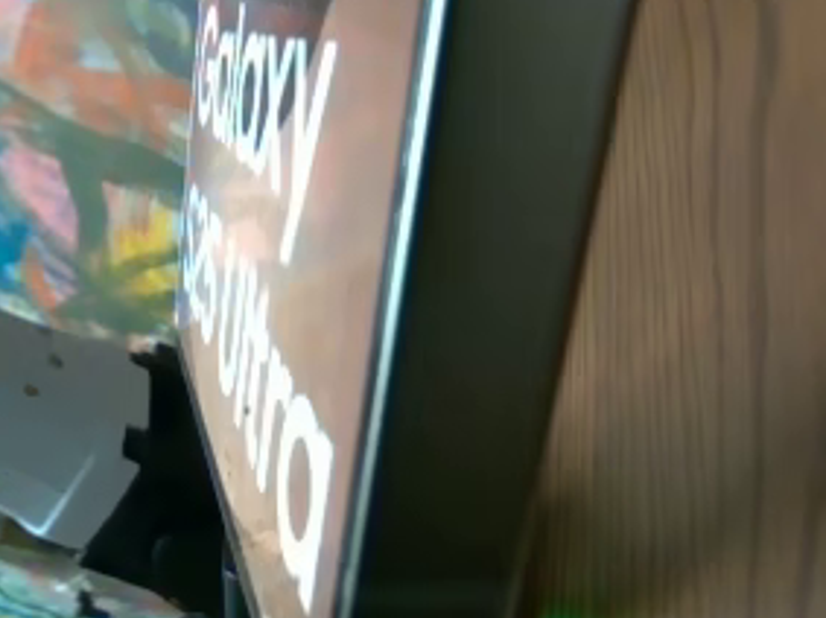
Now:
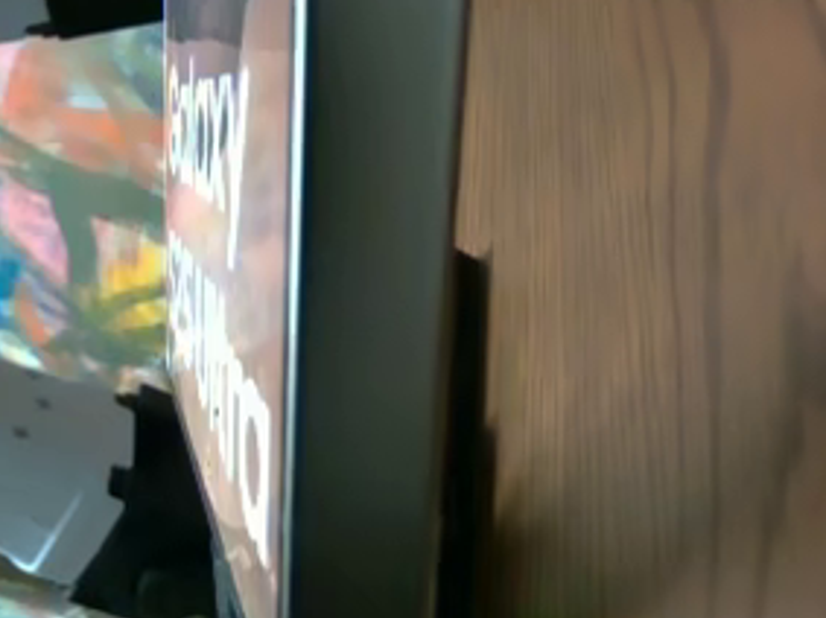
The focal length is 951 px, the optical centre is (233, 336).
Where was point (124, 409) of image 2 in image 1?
[139, 368]
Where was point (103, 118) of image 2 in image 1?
[116, 79]
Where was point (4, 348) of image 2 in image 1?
[13, 310]
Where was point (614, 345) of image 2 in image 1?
[649, 311]
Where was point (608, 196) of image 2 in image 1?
[645, 158]
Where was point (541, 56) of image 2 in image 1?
hidden
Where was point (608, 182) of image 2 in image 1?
[645, 143]
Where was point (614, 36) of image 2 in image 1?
out of view
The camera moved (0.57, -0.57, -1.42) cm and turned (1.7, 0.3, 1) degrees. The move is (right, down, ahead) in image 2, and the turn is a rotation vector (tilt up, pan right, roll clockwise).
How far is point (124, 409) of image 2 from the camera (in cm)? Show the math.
In image 1: (139, 368)
Lens distortion: small
Without the rotation = (139, 368) rotated by (-1.7, -0.3, -1) degrees = (135, 398)
Shift in x = 135 - 124 = 11 px
Pixels from centre = 135 - 233 = -98 px
Depth = (focal length * move right - pixels from centre * move ahead) / shift = (951 * 0.57 - (-98) * (-1.42)) / 11 = (542.07 - 139.16) / 11 = 402.91 / 11 = 36.6 cm
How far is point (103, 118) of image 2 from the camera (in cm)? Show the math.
In image 1: (116, 79)
Lens distortion: small
Without the rotation = (116, 79) rotated by (-1.7, -0.3, -1) degrees = (108, 111)
Shift in y = 111 - 118 = -7 px, too small to triangulate
Depth: about 103.4 cm
